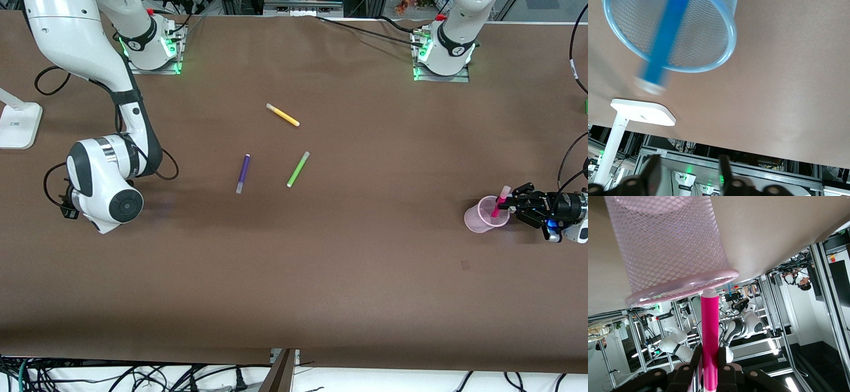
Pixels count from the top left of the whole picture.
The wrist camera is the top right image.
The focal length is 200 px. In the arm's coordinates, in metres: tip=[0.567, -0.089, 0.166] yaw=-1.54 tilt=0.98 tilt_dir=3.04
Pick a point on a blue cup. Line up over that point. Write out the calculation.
Blue cup: at (677, 18)
Spot straight below the gripper: (719, 24)
Offset right in the image ≈ -0.021 m
Offset up in the image ≈ 0.081 m
Image right, in the arm's axes = (cos(yaw), sin(yaw)) = (cos(-1.54), sin(-1.54)) = (0.031, -1.000)
Image up, in the arm's axes = (-sin(yaw), cos(yaw)) = (1.000, 0.031)
Move = offset right × image right + offset up × image up = -0.021 × (0.031, -1.000) + 0.081 × (1.000, 0.031) = (0.080, 0.024) m
New position = tip + move = (0.567, -0.089) + (0.080, 0.024) = (0.647, -0.065) m
Length of the move = √(0.080² + 0.024²) = 0.084 m
Lined up before the move (within 0.02 m)? 0.084 ≥ 0.02, so no
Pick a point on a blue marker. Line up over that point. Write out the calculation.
Blue marker: at (664, 39)
Spot straight below the gripper: (719, 24)
Offset right in the image ≈ -0.026 m
Offset up in the image ≈ 0.075 m, after correcting for the viewing angle (in raw pixels, the point is below the landing spot)
Image right, in the arm's axes = (cos(yaw), sin(yaw)) = (cos(-1.54), sin(-1.54)) = (0.031, -1.000)
Image up, in the arm's axes = (-sin(yaw), cos(yaw)) = (1.000, 0.031)
Move = offset right × image right + offset up × image up = -0.026 × (0.031, -1.000) + 0.075 × (1.000, 0.031) = (0.074, 0.028) m
New position = tip + move = (0.567, -0.089) + (0.074, 0.028) = (0.641, -0.061) m
Length of the move = √(0.074² + 0.028²) = 0.079 m
Lined up before the move (within 0.02 m)? 0.079 ≥ 0.02, so no
